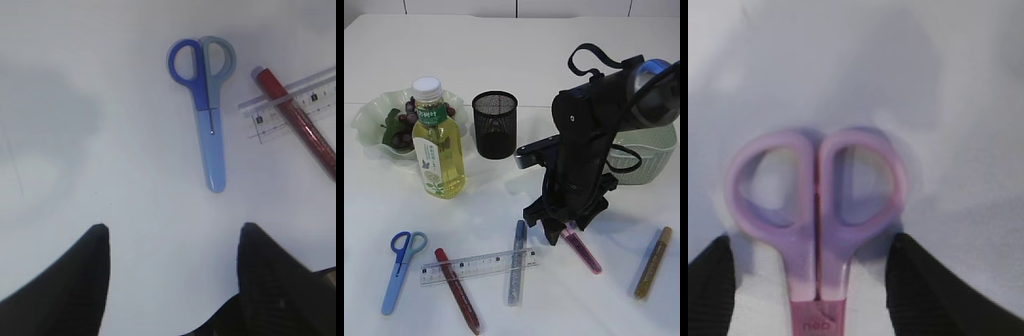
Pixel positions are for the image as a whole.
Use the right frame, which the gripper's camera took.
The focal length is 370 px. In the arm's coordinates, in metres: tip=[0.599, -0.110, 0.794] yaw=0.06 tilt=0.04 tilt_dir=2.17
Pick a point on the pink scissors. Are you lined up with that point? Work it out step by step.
Pink scissors: at (817, 219)
Going straight down, the gripper lands at: (808, 245)
Gap right in the image ≈ 0.003 m
Gap up in the image ≈ 0.011 m
Image right, in the arm's axes = (cos(yaw), sin(yaw)) = (cos(0.06), sin(0.06)) = (0.998, 0.060)
Image up, in the arm's axes = (-sin(yaw), cos(yaw)) = (-0.060, 0.998)
Move = gap right * image right + gap up * image up = 0.003 * (0.998, 0.060) + 0.011 * (-0.060, 0.998) = (0.002, 0.011) m
New position = tip + move = (0.599, -0.110) + (0.002, 0.011) = (0.601, -0.099) m
Distance to move = sqrt(0.002^2 + 0.011^2) = 0.011 m
Lined up (within 0.02 m)? 0.011 < 0.02, so yes
